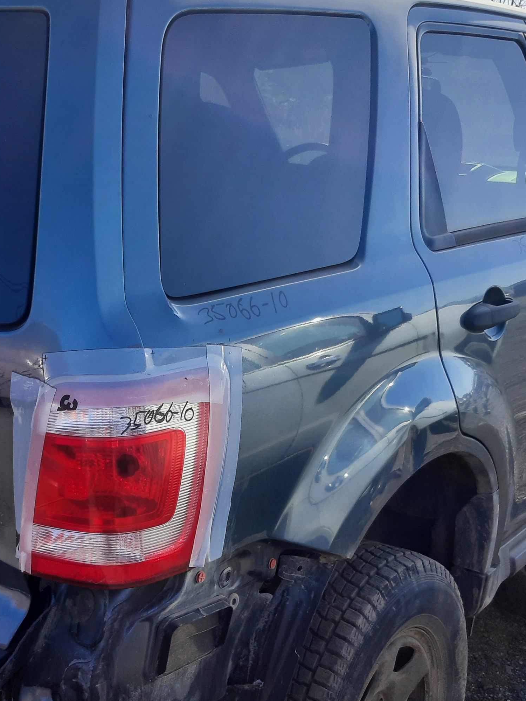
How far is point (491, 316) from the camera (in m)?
1.983
